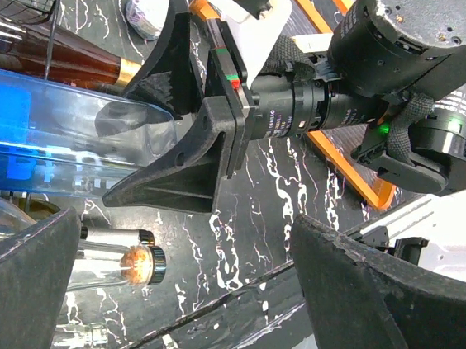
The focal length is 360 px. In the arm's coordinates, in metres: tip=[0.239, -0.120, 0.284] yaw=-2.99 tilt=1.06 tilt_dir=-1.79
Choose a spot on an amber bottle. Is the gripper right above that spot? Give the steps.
Amber bottle: at (35, 52)
Going straight down, the gripper lands at: (45, 203)
Error right in the picture ≈ -0.026 m
Error up in the picture ≈ 0.137 m
Picture right, in the arm's axes = (cos(yaw), sin(yaw)) = (cos(-2.99), sin(-2.99)) = (-0.989, -0.151)
Picture up, in the arm's axes = (-sin(yaw), cos(yaw)) = (0.151, -0.989)
Move = error right × picture right + error up × picture up = -0.026 × (-0.989, -0.151) + 0.137 × (0.151, -0.989) = (0.046, -0.132) m
Goal = tip + move = (0.239, -0.120) + (0.046, -0.132) = (0.285, -0.252) m
Distance to move = √(0.046² + (-0.132)²) = 0.140 m
Lined up (within 0.02 m)? 0.140 ≥ 0.02, so no
